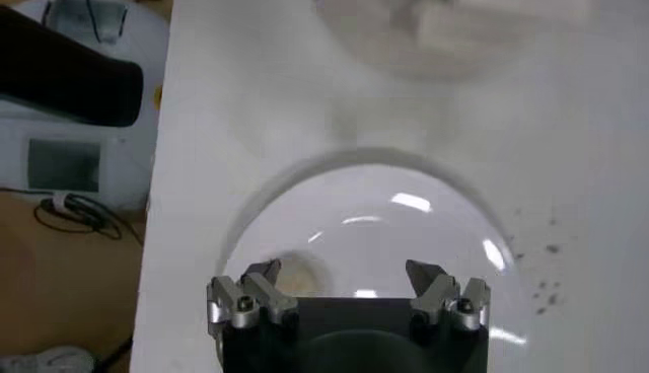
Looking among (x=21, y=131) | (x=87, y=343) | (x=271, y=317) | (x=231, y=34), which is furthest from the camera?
(x=87, y=343)

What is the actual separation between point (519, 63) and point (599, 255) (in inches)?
9.56

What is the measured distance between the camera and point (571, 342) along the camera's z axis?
0.367 meters

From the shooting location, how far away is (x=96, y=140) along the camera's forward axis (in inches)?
31.66

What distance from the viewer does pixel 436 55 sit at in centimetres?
38.4

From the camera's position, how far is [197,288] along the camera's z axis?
336mm

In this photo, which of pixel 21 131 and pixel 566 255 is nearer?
pixel 566 255

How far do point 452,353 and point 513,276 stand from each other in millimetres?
262

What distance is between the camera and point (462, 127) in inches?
14.91

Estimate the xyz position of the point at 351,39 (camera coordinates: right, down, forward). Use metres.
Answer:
(0.026, -0.170, 0.377)

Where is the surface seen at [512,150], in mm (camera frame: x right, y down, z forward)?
(213, -43, 382)

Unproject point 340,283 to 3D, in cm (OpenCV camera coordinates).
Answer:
(1.2, 10.0, 34.7)

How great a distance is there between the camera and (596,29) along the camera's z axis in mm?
408

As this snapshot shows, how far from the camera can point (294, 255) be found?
0.343 meters

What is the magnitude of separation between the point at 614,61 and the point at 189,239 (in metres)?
0.541

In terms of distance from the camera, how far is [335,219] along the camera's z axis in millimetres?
346

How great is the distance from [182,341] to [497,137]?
40.5cm

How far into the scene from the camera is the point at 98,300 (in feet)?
3.201

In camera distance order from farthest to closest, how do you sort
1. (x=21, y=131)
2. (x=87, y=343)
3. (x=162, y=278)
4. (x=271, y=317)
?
(x=87, y=343), (x=21, y=131), (x=162, y=278), (x=271, y=317)

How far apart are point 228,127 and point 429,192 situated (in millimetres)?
223

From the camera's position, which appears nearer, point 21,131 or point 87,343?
point 21,131

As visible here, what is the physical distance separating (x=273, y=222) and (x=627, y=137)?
430 mm
